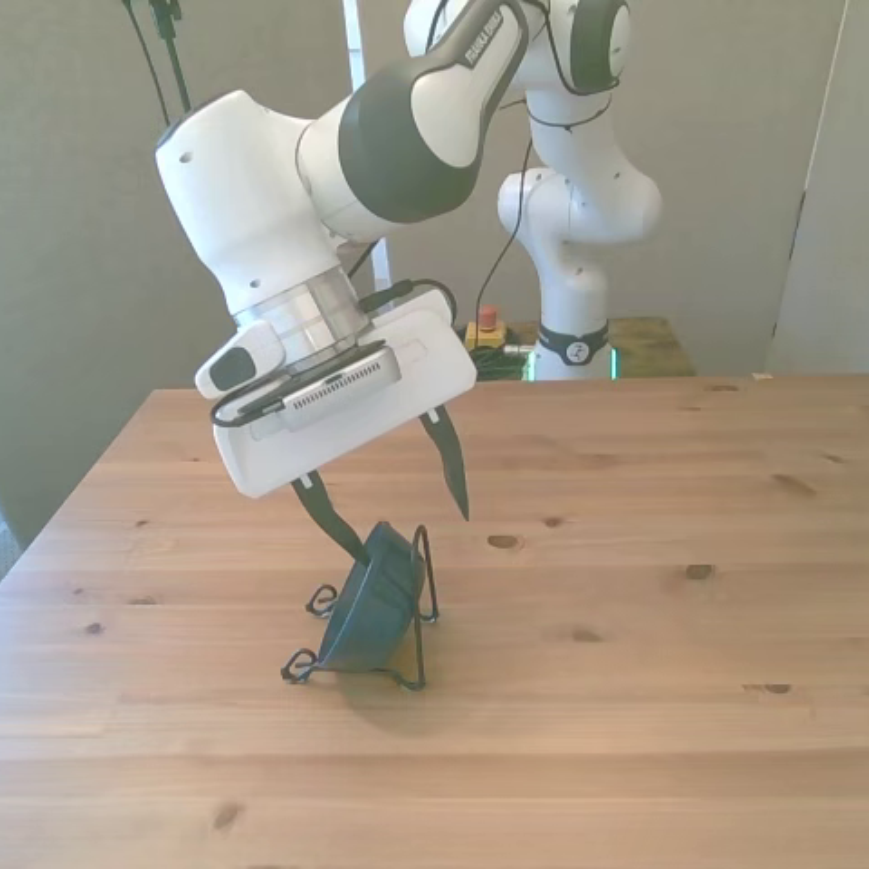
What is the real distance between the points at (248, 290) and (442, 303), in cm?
14.4
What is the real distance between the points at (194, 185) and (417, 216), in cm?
14.3
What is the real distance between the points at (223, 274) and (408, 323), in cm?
13.2
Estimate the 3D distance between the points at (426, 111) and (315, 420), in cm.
22.6
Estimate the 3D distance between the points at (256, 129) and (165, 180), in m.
0.07
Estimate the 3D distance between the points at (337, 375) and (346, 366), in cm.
1.0
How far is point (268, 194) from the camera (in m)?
0.46
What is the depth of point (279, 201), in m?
0.47
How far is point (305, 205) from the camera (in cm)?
48.7
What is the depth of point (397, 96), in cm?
44.6
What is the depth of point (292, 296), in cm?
47.8
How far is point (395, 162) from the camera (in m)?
0.45
